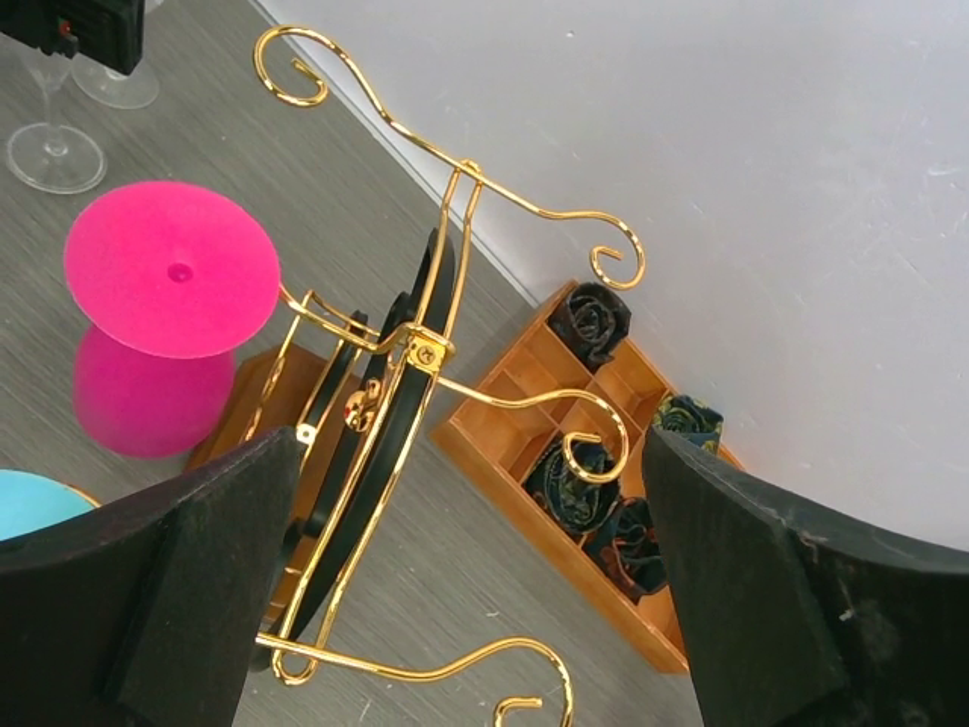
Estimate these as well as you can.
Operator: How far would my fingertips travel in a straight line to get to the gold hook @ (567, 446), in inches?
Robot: 15.7 inches
